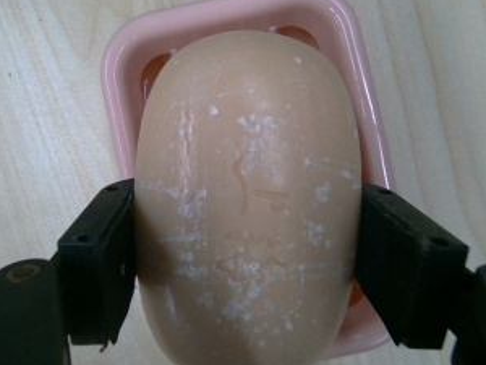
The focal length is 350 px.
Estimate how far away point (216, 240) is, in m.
0.070
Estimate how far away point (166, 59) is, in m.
0.117
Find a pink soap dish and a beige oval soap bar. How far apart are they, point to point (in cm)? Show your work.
Pink soap dish: pixel (300, 10), depth ≈ 11.3 cm
Beige oval soap bar: pixel (248, 185), depth ≈ 6.9 cm
Offset in the image plane ≈ 5.9 cm
Depth offset = 11.3 - 6.9 = 4.4 cm
Distance = sqrt(offset in the image plane^2 + depth offset^2) = sqrt(5.9^2 + 4.4^2) = 7.4 cm
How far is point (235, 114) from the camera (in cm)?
7.0
